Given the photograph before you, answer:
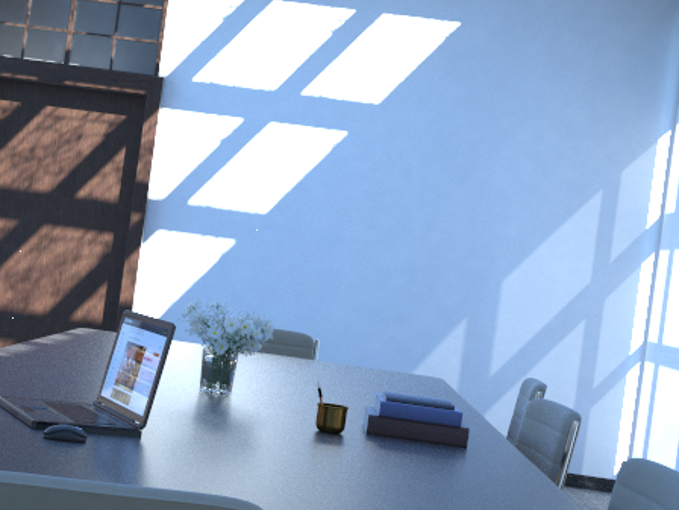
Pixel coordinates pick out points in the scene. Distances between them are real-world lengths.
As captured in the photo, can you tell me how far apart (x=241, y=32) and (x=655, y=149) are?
297 centimetres

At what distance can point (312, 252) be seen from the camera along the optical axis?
30.8 ft

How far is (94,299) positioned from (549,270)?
10.4 ft

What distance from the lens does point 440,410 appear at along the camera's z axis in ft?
12.9

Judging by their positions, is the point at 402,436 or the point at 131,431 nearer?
the point at 131,431

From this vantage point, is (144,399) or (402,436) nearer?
(144,399)

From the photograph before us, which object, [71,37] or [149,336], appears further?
[71,37]

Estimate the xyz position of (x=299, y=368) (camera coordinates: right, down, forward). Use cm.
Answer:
(-18, 51, 603)

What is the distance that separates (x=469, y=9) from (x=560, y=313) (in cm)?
219

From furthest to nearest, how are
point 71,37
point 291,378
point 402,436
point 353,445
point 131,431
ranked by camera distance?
point 71,37 → point 291,378 → point 402,436 → point 353,445 → point 131,431

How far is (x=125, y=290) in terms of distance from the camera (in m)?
9.29

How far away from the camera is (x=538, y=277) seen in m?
9.42

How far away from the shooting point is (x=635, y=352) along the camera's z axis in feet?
30.9

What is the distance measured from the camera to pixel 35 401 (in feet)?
11.3

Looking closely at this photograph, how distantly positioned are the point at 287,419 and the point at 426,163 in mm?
5574

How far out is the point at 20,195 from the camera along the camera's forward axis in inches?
371

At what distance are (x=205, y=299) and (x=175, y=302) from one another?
215mm

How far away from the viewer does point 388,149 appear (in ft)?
30.9

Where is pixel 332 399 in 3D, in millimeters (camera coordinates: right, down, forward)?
(-26, 515, 4800)

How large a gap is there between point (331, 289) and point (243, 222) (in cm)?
77

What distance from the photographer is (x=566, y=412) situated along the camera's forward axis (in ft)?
14.5

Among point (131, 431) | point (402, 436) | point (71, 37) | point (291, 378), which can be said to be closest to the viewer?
point (131, 431)

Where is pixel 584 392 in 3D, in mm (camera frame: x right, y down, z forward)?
(1675, 943, 9415)
